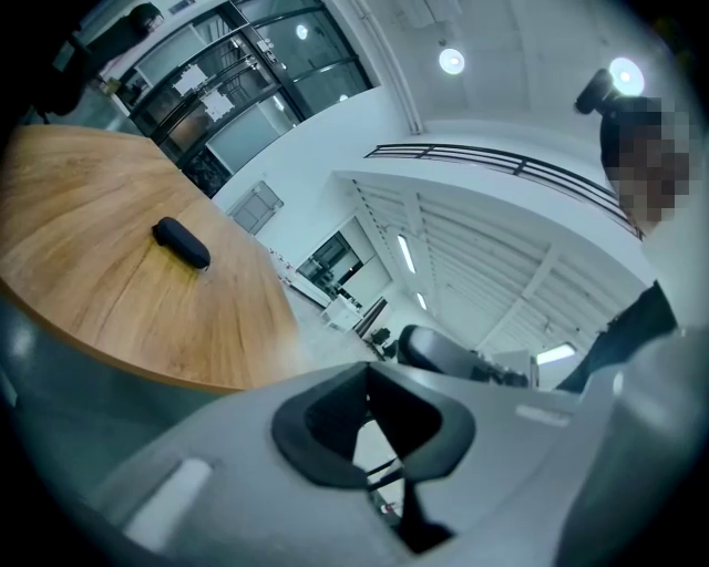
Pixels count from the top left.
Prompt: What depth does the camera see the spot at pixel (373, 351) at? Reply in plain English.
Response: Seen from the camera, the spot at pixel (373, 351) lies at a depth of 5.51 meters.

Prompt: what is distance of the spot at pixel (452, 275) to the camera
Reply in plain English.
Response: The estimated depth of the spot at pixel (452, 275) from the camera is 2.82 meters.

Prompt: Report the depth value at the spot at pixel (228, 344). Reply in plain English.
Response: By my estimate, the spot at pixel (228, 344) is 0.26 meters from the camera.

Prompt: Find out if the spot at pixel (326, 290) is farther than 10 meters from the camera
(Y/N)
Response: N

